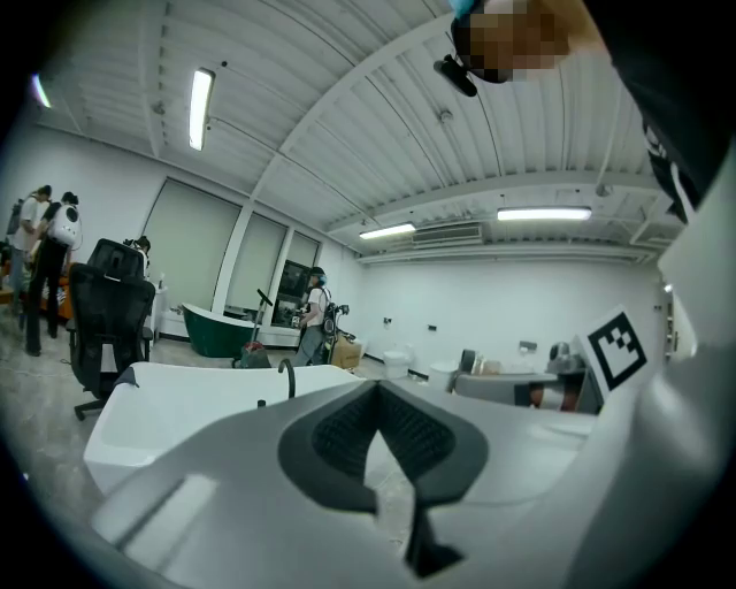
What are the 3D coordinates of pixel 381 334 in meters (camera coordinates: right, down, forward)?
(0.234, 0.921, 3.951)

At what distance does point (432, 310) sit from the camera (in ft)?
10.90

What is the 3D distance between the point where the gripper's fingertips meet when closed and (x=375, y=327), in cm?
404.9

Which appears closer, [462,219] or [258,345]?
[258,345]

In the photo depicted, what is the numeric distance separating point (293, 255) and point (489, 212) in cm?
364.7

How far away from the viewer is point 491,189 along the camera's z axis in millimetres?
1523

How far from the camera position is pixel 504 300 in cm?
253.9

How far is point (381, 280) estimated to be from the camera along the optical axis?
14.079 ft

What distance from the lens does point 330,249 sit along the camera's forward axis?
3955 mm

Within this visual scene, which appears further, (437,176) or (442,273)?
(442,273)

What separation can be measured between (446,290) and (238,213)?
164.06 inches

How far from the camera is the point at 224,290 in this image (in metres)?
2.42

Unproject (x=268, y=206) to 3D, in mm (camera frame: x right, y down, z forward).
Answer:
(-1954, -1683, 2807)

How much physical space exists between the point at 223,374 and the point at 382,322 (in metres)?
3.42

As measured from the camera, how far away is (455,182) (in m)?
1.80

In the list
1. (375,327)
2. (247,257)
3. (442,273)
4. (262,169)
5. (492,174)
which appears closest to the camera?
(492,174)

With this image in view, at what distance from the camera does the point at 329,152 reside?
168.4 cm

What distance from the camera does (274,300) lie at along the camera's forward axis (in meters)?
3.10

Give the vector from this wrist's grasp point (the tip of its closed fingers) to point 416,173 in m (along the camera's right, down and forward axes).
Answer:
(0.549, -1.539, 1.712)

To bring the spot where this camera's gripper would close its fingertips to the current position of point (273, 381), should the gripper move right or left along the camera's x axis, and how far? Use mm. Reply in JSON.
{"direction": "left", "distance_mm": 619}

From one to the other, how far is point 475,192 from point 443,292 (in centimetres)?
198.5

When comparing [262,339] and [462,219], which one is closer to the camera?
[462,219]

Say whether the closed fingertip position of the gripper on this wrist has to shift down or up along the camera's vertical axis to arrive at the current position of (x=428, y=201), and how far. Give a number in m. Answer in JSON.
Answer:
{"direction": "up", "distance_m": 1.268}

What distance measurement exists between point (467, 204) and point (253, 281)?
12.424ft

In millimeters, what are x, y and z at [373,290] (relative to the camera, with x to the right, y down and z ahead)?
(52, -107, 4382)

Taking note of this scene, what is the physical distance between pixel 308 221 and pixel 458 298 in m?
3.29

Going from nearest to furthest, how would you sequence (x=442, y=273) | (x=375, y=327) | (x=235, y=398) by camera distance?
(x=235, y=398) < (x=442, y=273) < (x=375, y=327)
